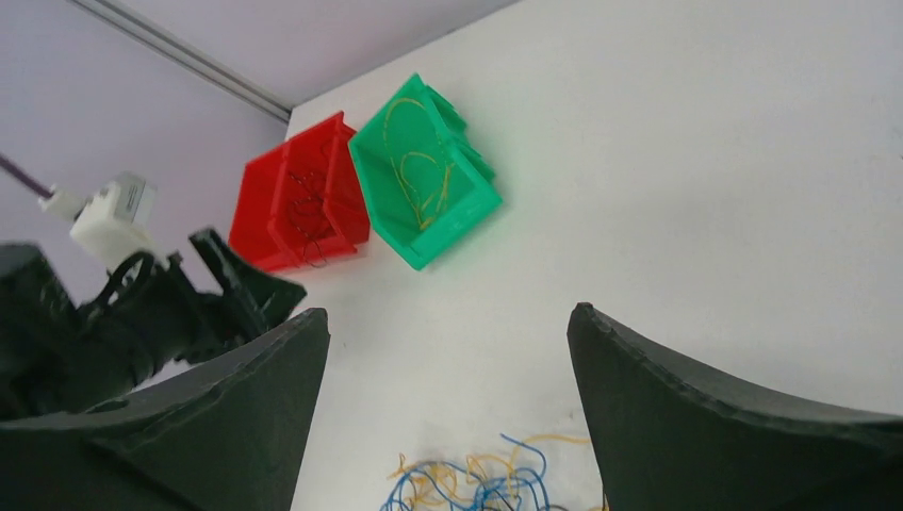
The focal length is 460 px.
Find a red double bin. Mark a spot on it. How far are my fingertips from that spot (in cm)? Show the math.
Where the fingertips would meet: pixel (440, 309), depth: about 14.9 cm
Red double bin: pixel (302, 220), depth: about 63.5 cm
Ahead = object depth - fingertip depth = 63.5 - 14.9 = 48.6 cm
Right of the fingertips: about -19.4 cm
Down from the fingertips: about -6.4 cm
Distance = sqrt(ahead^2 + right^2 + down^2) = sqrt(48.6^2 + (-19.4)^2 + (-6.4)^2) = 52.7 cm
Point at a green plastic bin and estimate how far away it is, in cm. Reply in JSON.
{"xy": [424, 175], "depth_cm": 53.0}
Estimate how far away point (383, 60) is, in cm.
72.4
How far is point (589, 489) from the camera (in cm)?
34.2
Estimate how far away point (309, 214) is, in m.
0.636
